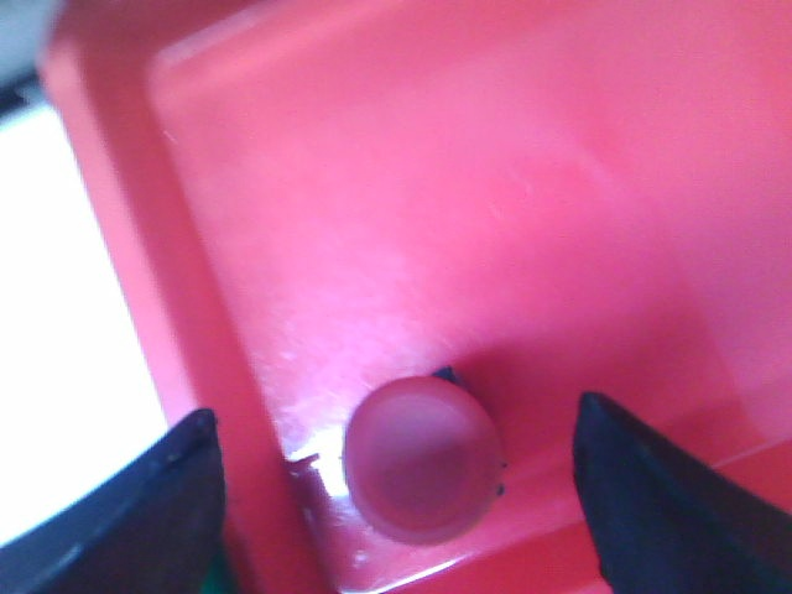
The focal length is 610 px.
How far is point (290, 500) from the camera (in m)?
0.215
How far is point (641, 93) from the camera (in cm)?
21.7
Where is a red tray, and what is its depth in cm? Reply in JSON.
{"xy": [520, 186], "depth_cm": 22.1}
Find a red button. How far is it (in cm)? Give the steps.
Pixel: (422, 459)
Edges: (423, 376), (423, 543)
Apparent span = 543 - 376 = 167 px
Physical span ≈ 3.7 cm
Distance from the camera = focal length * physical span / apparent span = 610 * 3.7 / 167 = 13.5 cm
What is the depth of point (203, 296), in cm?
21.9
